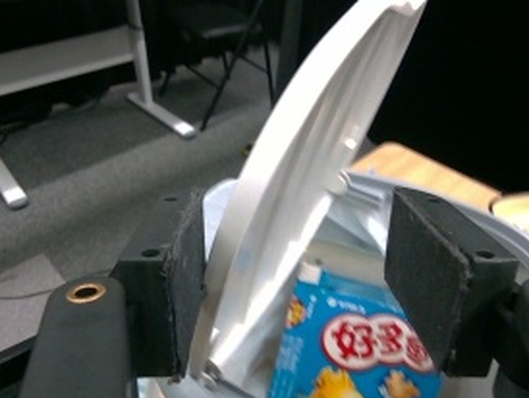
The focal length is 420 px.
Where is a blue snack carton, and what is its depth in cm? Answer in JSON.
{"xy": [354, 387], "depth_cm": 29.1}
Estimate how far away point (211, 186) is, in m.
1.692
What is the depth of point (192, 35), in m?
1.825
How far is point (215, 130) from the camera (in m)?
2.010
